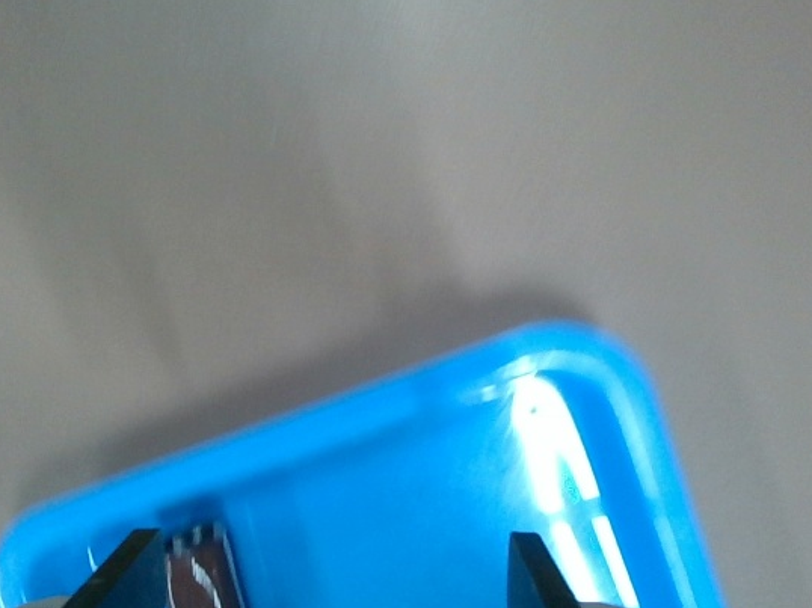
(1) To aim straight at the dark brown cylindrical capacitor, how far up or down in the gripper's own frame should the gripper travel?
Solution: 4.1 cm down
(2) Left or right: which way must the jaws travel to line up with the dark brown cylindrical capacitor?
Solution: left
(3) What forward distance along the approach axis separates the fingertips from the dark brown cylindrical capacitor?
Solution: 5.4 cm
